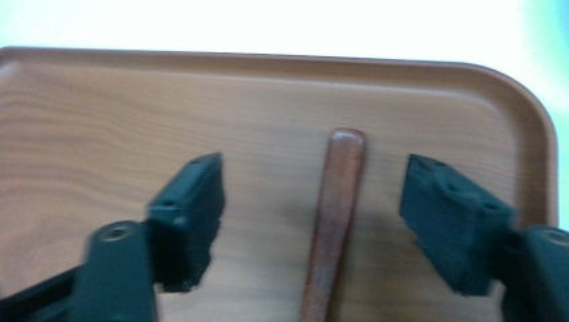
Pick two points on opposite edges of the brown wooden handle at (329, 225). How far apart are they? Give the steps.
Physical size ≈ 1.3 cm
Opposite edges: (316, 223), (347, 229)
Apparent size = √((347 - 316)² + (229 - 223)²) = 32 px
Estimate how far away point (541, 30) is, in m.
0.13
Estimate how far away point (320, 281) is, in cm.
11.7
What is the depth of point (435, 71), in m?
0.13
